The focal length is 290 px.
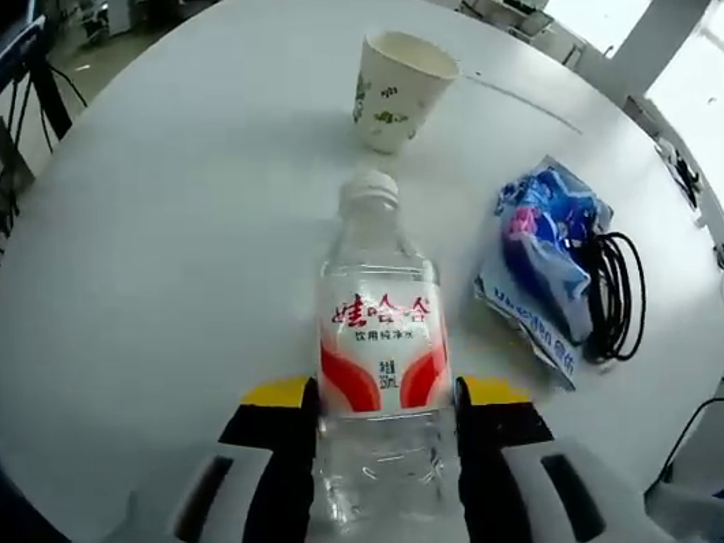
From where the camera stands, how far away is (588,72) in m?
0.90

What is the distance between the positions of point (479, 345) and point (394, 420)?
97 mm

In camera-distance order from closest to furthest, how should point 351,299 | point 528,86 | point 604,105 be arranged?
point 351,299 < point 528,86 < point 604,105

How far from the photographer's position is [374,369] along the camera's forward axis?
0.09 m

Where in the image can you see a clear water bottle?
(381, 319)

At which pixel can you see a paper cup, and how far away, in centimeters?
(398, 90), 15.3 centimeters

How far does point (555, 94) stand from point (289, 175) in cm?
59.1

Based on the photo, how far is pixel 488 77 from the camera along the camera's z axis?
1.128 ft

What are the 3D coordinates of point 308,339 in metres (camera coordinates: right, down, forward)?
(-0.028, 0.035, 0.146)

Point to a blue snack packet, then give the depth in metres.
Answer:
[540, 257], 0.156 metres

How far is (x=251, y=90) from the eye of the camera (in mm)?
220

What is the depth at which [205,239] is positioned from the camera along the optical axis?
0.16m

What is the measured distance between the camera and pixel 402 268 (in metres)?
0.11

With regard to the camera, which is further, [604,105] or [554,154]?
[604,105]

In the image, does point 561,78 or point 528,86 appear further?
point 561,78

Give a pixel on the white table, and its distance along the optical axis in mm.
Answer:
[173, 229], 153 mm

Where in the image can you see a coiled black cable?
(615, 298)

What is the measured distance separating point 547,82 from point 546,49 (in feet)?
9.75

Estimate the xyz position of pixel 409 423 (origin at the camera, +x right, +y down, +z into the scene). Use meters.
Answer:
(0.015, 0.051, 0.086)

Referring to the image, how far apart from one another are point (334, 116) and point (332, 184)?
80 millimetres

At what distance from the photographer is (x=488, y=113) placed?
28.2cm

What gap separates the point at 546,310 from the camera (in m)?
0.16
